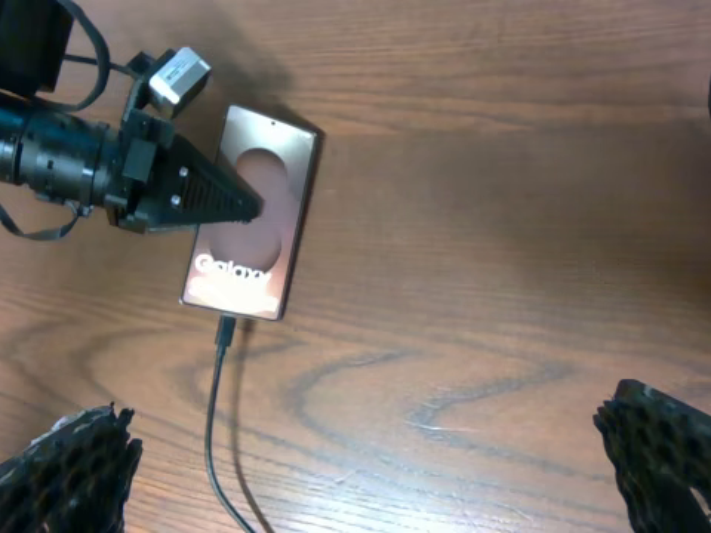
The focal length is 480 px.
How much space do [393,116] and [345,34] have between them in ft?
0.344

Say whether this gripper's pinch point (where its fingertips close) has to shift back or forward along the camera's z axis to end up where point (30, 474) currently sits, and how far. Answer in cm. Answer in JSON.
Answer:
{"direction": "back", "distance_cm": 2.6}

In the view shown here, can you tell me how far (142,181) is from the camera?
0.301 metres

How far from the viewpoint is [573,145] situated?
358 millimetres

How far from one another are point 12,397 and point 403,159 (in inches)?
16.03

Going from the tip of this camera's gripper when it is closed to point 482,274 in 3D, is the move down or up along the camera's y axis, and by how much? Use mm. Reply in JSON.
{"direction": "up", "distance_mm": 29}

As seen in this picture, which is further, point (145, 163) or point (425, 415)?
point (425, 415)

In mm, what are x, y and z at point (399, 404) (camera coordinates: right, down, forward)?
(31, 97, 338)

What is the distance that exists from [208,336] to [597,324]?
0.957 feet

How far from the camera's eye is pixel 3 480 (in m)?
0.066

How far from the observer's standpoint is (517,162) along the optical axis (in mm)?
366

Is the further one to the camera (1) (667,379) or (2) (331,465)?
(2) (331,465)

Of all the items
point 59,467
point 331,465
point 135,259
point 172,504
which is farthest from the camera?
point 135,259

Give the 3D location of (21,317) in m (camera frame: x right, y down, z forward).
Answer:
(-0.318, 0.049, 0.451)

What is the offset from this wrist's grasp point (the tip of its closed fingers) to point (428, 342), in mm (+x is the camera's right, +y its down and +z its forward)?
(54, 20, 250)

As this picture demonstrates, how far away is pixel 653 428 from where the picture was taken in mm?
80

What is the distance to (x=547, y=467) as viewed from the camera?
0.304 meters

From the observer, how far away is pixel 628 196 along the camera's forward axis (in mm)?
338

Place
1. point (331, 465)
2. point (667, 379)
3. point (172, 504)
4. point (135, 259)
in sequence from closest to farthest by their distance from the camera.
point (667, 379)
point (331, 465)
point (172, 504)
point (135, 259)

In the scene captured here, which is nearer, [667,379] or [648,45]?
[667,379]

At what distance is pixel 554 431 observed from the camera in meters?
0.308

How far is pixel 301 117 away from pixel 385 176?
10.3 cm

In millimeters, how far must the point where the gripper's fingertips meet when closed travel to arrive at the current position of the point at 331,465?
267

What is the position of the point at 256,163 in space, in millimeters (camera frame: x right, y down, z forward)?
(-81, -84, 392)

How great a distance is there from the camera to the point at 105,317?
1.396 feet

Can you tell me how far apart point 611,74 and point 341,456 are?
35.0cm

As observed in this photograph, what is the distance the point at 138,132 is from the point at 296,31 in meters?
0.229
